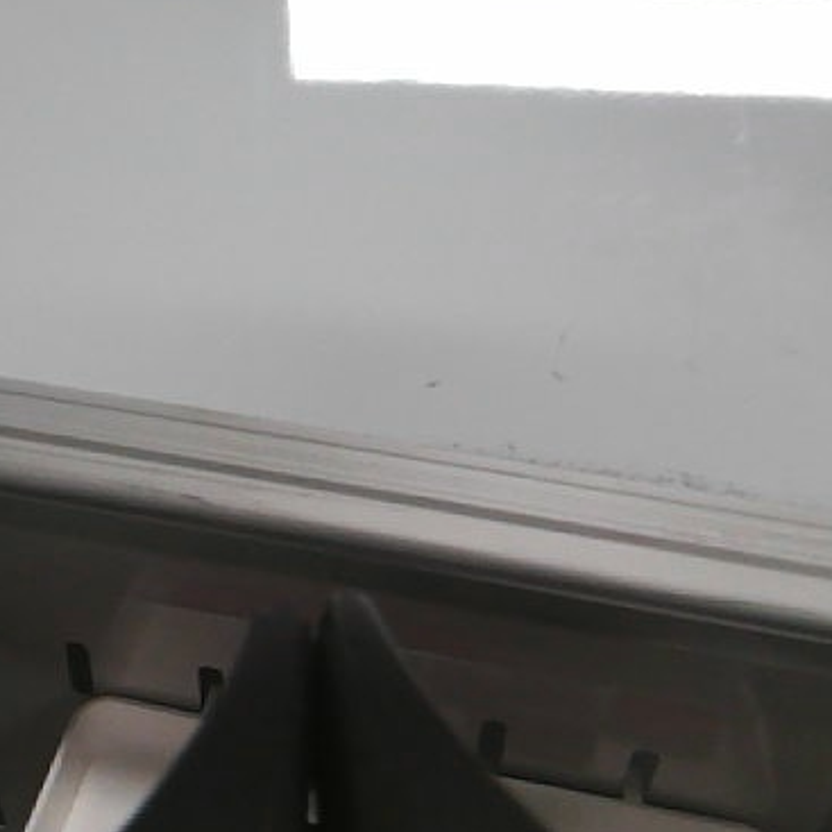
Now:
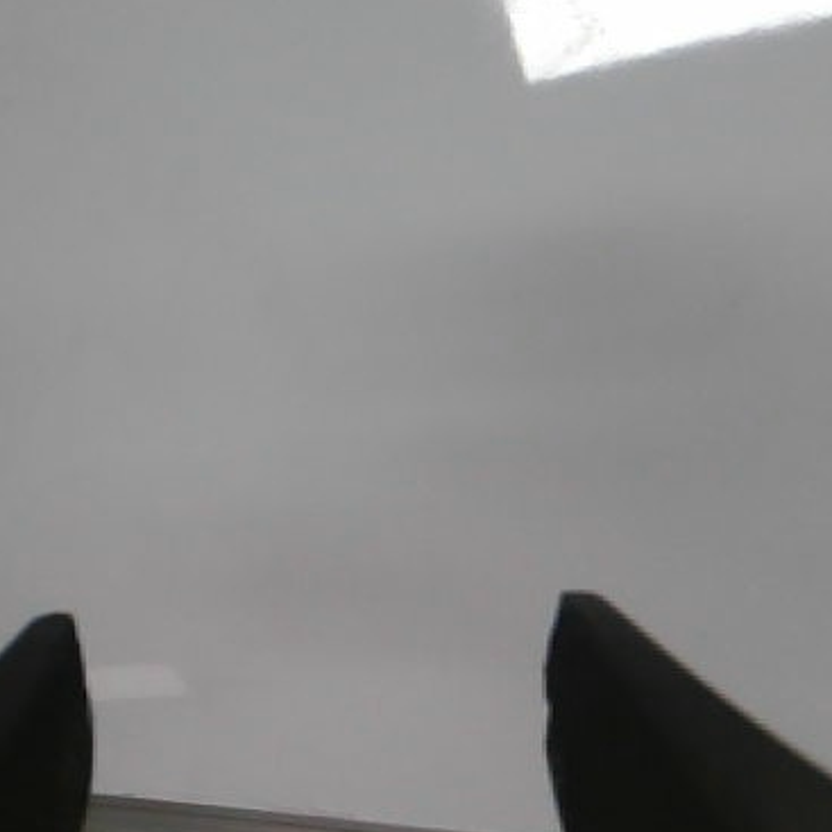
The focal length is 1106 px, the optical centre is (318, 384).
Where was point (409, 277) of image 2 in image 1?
out of view
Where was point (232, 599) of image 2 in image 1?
out of view
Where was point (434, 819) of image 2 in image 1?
out of view
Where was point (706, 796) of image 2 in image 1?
on the gripper
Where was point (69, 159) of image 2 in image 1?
out of view
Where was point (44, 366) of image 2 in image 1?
out of view
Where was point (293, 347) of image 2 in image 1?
out of view
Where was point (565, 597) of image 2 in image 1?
on the gripper
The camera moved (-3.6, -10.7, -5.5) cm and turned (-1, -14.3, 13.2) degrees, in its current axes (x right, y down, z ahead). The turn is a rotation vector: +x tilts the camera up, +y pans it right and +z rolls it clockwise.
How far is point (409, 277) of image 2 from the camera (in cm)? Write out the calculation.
Match in image 1: out of view, so can't triangulate
Estimated depth ~ 29.9 cm
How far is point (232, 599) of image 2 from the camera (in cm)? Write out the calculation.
Match in image 1: out of view, so can't triangulate
Estimated depth ~ 30.9 cm
